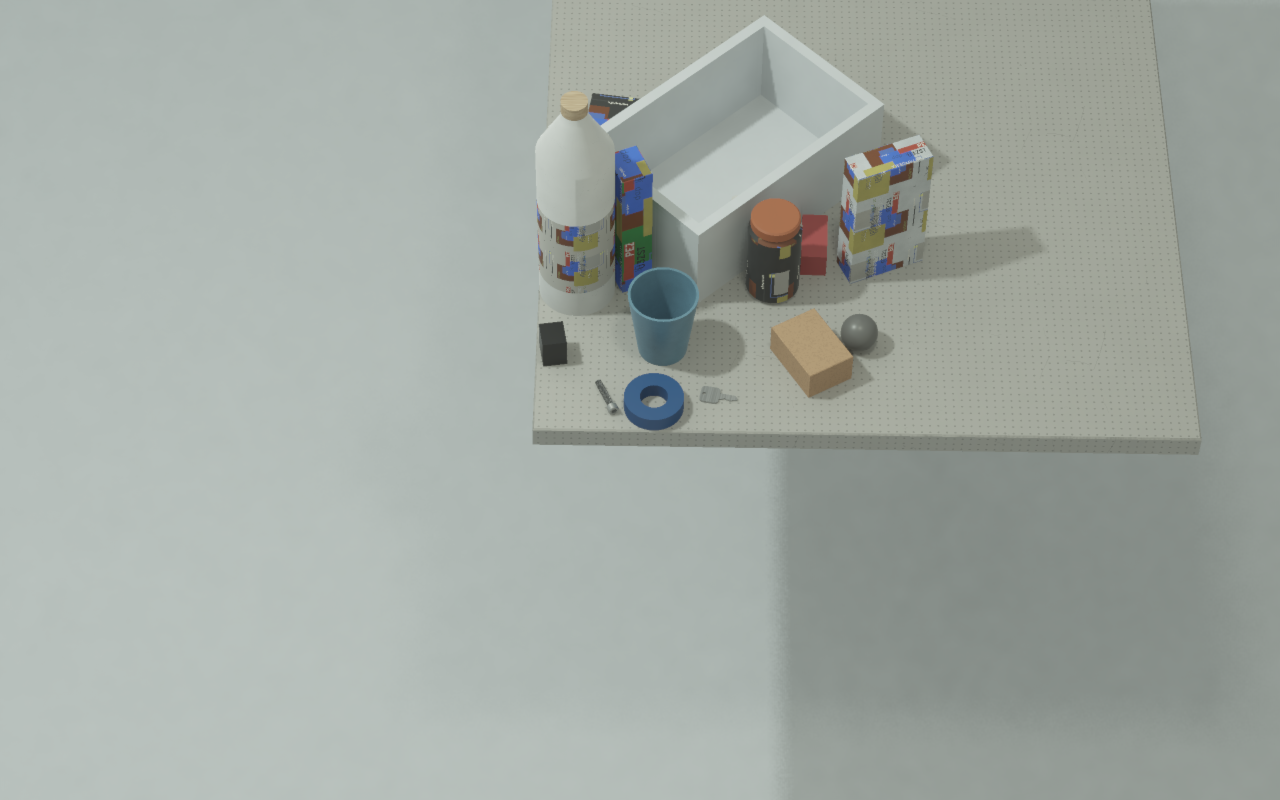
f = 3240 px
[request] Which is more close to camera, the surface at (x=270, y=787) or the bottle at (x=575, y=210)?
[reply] bottle at (x=575, y=210)
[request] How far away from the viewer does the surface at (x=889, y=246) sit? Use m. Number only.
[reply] 3.74
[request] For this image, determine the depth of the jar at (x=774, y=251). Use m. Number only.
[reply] 3.67
